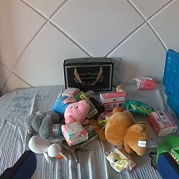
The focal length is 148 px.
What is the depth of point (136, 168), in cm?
44.7
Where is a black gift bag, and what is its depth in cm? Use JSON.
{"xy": [88, 75], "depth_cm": 81.0}
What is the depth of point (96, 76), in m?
0.819
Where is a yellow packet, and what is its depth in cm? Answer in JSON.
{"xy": [120, 159], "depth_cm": 44.9}
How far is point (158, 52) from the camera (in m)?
0.880
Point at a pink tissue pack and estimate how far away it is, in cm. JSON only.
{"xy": [145, 83], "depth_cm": 88.5}
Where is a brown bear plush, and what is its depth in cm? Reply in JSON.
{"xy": [128, 132], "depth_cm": 45.7}
